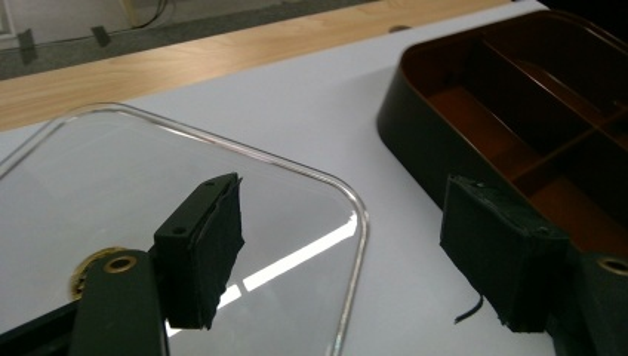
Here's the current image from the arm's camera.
In this picture, how far from the camera is pixel (335, 212)? Roughly is fine.
About 0.24 m from the camera.

Point to a brown tray.
(422, 140)

